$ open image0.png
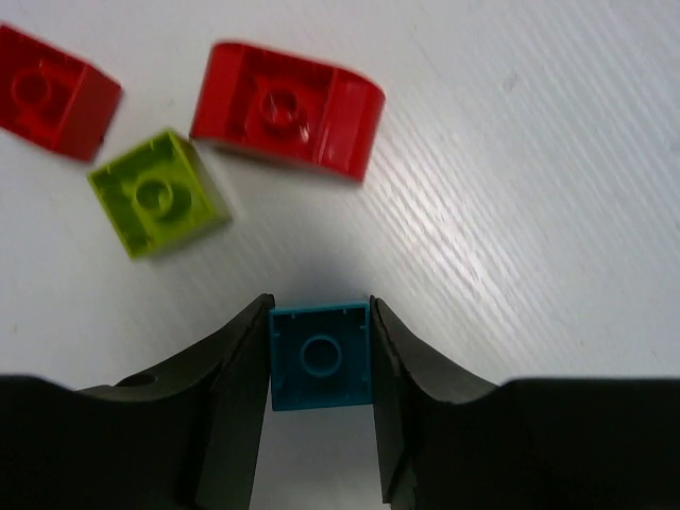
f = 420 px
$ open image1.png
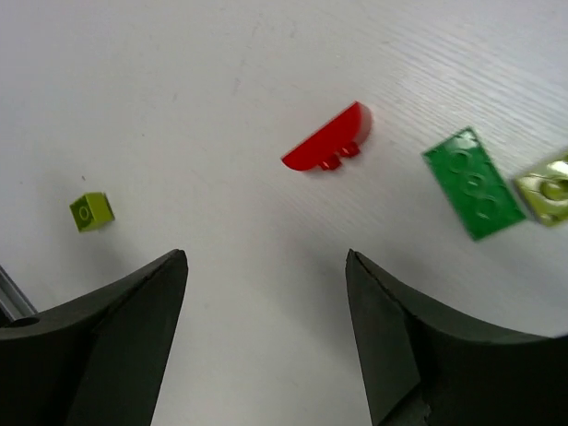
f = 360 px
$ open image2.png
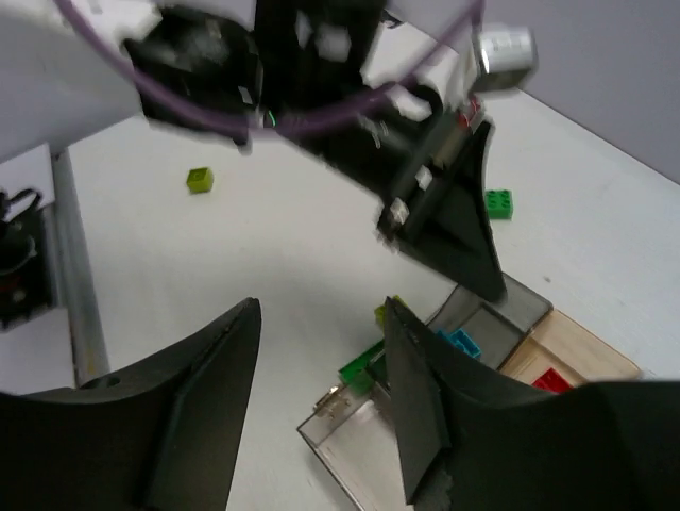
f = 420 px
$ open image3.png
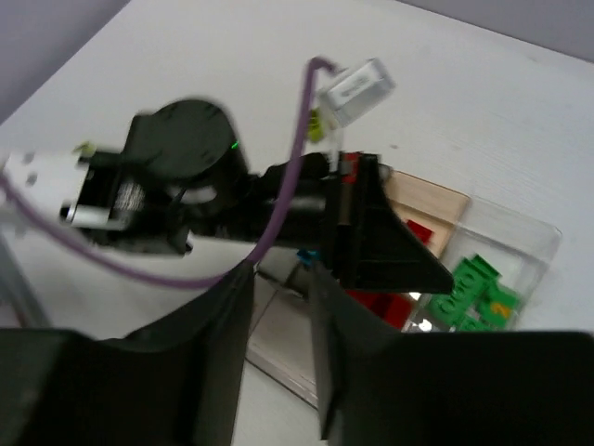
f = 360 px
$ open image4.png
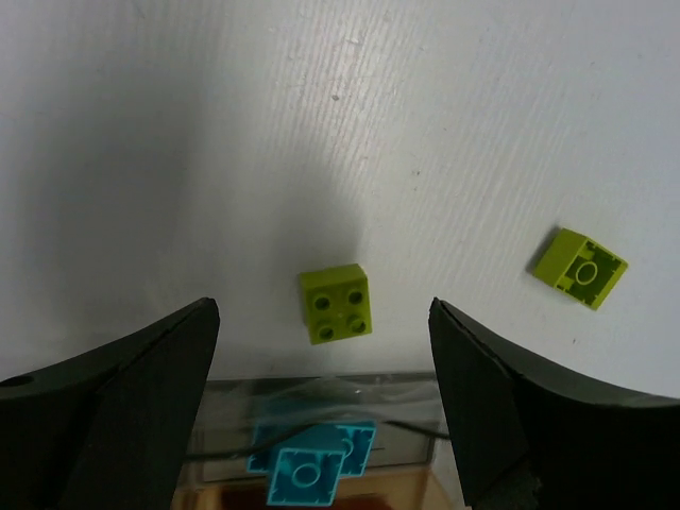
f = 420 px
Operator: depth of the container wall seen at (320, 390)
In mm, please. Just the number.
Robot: 221
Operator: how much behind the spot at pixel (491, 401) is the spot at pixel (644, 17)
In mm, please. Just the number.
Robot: 113
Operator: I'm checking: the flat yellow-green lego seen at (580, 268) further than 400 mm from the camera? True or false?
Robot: false
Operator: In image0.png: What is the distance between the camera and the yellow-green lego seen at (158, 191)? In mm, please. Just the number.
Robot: 134
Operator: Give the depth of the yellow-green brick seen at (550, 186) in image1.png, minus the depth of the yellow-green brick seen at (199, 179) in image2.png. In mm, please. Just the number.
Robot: -430
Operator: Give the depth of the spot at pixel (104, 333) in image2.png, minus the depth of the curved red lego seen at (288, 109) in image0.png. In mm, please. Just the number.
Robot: 383
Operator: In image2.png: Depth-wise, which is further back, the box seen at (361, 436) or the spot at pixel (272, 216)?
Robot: spot at pixel (272, 216)
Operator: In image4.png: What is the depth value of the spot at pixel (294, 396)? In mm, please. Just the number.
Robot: 215
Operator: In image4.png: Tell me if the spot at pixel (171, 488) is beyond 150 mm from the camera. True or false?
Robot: false
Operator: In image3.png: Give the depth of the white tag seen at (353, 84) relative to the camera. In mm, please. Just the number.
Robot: 221
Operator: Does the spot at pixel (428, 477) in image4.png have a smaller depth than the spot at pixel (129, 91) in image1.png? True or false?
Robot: true
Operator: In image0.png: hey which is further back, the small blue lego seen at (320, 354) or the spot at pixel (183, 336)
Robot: spot at pixel (183, 336)
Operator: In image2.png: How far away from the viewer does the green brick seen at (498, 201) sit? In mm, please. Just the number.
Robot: 516
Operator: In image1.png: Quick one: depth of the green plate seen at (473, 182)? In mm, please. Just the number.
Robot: 219
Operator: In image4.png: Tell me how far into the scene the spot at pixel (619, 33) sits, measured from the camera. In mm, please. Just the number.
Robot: 203
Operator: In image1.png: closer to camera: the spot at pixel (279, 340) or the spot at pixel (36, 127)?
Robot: spot at pixel (279, 340)
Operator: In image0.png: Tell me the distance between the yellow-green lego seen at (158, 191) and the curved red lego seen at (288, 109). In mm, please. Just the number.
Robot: 50
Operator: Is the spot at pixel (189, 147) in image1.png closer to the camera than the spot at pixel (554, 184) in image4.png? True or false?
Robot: false
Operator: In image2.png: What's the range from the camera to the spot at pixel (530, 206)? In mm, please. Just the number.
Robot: 526
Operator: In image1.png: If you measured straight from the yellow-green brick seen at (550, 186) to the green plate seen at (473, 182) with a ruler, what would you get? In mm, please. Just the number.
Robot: 39
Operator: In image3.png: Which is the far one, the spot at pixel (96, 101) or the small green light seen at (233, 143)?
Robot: spot at pixel (96, 101)
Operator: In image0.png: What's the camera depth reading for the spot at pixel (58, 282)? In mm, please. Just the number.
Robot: 154
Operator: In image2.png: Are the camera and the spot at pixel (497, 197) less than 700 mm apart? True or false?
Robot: true
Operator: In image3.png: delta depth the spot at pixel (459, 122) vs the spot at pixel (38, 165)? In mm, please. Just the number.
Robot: 178
